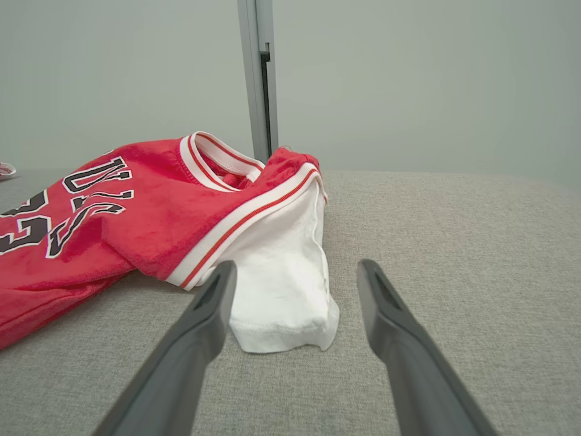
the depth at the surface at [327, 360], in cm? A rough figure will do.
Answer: About 17 centimeters
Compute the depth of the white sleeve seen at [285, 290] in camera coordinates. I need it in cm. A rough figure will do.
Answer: About 18 centimeters
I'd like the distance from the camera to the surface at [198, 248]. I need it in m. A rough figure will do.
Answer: About 0.20 meters
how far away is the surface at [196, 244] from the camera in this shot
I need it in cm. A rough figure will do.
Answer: About 20 centimeters
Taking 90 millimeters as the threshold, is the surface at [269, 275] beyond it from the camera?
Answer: Yes
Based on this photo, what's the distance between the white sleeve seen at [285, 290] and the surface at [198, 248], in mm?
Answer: About 65 millimeters
